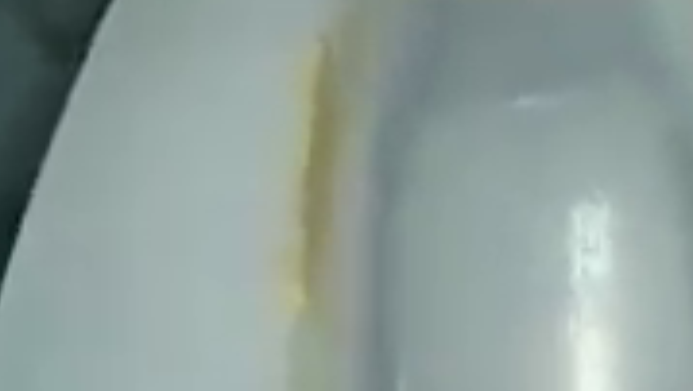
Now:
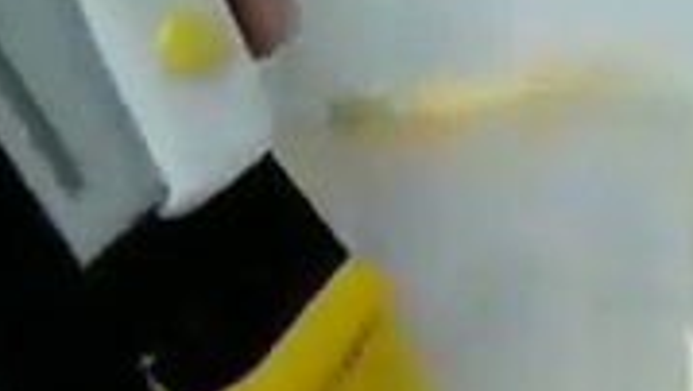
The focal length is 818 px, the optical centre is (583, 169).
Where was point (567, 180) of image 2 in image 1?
[513, 51]
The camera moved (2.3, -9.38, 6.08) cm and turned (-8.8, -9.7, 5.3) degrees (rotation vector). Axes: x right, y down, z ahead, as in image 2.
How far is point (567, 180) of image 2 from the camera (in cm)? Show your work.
Match in image 1: (513, 51)
Lens distortion: small
Without the rotation = (513, 51) rotated by (8.8, 9.7, -5.3) degrees = (635, -80)
Parallax in y = -80 - 180 = -260 px
Pixels from centre = -80 - 169 = -249 px
Depth = (focal length * move down - pixels from centre * move ahead) / parallax = (818 * (-9.38) - (-249) * 6.08) / (-260) = (-7672.84 - (-1513.92)) / (-260) = -6158.92 / (-260) = 23.7 cm
